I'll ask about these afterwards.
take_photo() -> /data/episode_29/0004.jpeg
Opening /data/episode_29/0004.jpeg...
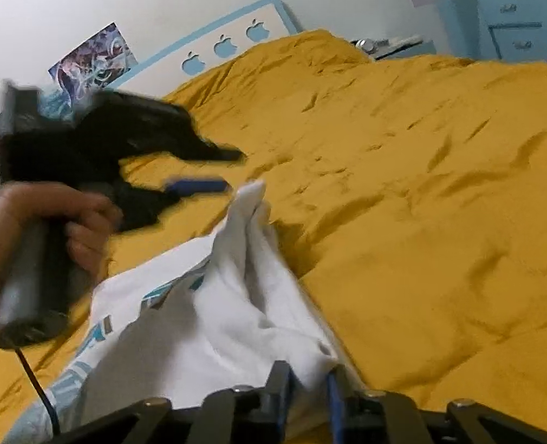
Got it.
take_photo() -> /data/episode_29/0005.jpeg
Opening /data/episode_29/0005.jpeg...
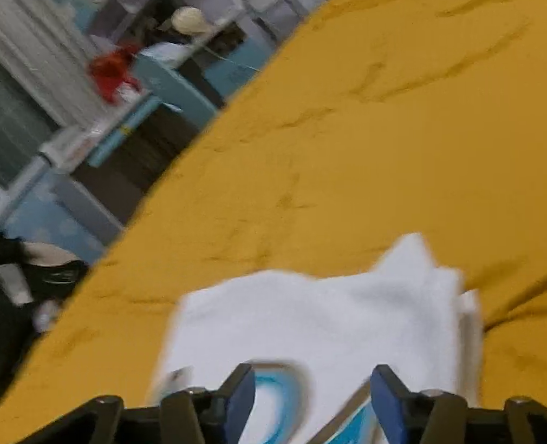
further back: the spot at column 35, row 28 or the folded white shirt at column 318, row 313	The spot at column 35, row 28.
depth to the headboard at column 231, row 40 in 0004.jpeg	6.0 ft.
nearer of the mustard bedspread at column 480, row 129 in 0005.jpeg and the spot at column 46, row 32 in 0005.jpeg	The mustard bedspread at column 480, row 129 in 0005.jpeg.
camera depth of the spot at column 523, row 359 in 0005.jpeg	0.5 ft.
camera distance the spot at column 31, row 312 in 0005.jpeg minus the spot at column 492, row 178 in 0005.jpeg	4.7 ft.
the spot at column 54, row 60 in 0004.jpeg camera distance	5.8 ft.
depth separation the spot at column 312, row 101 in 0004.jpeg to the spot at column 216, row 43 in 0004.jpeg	2.7 ft.
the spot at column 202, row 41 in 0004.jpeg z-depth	5.9 ft.
